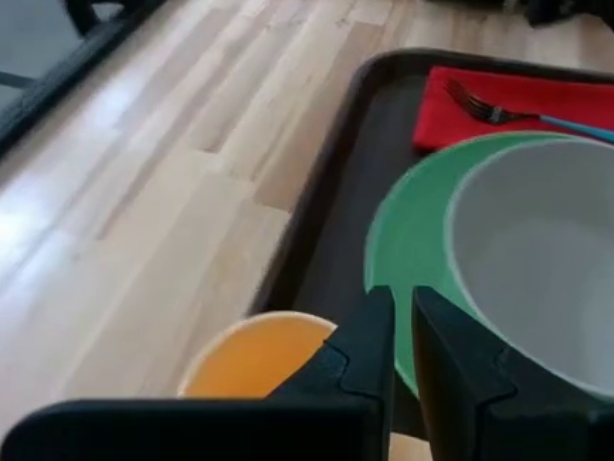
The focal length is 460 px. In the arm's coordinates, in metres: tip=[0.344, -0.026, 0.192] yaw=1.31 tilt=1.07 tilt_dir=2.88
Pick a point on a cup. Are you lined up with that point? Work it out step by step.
Cup: pixel (243, 366)
Spot straight below the gripper: below the picture
Gap right in the picture ≈ -0.069 m
Gap up in the picture ≈ 0.038 m
Picture right, in the arm's axes = (cos(yaw), sin(yaw)) = (cos(1.31), sin(1.31)) = (0.258, 0.966)
Picture up, in the arm's axes = (-sin(yaw), cos(yaw)) = (-0.966, 0.258)
Move = gap right × picture right + gap up × picture up = -0.069 × (0.258, 0.966) + 0.038 × (-0.966, 0.258) = (-0.055, -0.057) m
New position = tip + move = (0.344, -0.026) + (-0.055, -0.057) = (0.289, -0.083) m
Distance to move = √((-0.055)² + (-0.057)²) = 0.079 m
Lined up (within 0.02 m)? 0.079 ≥ 0.02, so no
